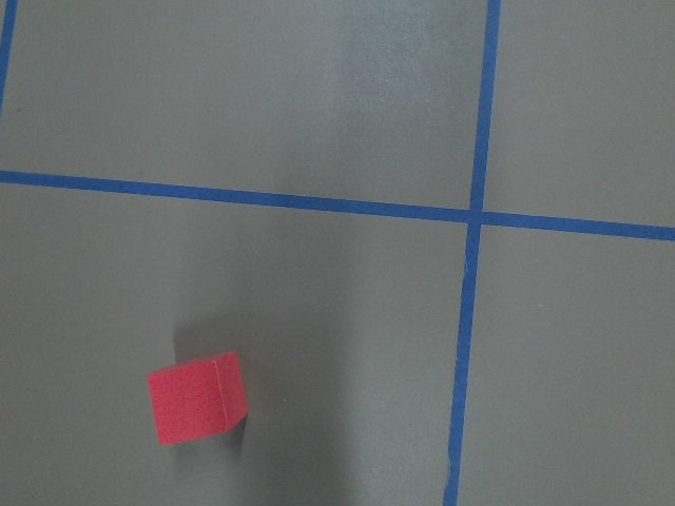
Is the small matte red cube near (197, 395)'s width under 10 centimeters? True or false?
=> true
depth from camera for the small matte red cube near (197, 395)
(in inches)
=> 13 inches
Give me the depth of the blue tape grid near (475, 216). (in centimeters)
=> 38 centimeters
